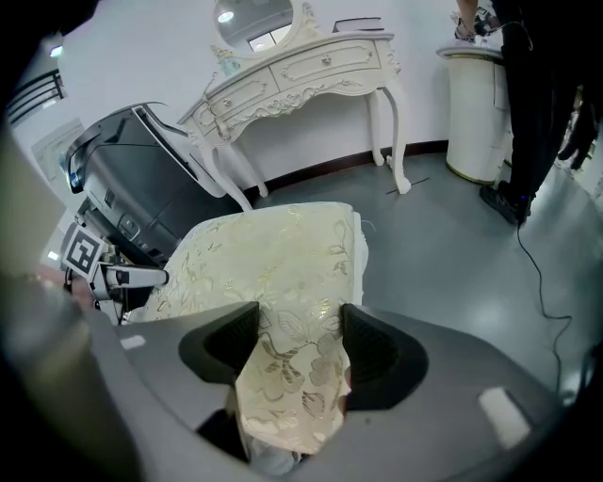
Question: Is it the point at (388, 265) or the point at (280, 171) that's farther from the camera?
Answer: The point at (280, 171)

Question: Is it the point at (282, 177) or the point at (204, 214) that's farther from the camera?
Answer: The point at (282, 177)

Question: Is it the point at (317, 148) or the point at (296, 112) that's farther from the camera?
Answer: The point at (317, 148)

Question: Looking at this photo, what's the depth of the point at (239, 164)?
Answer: 0.980 meters

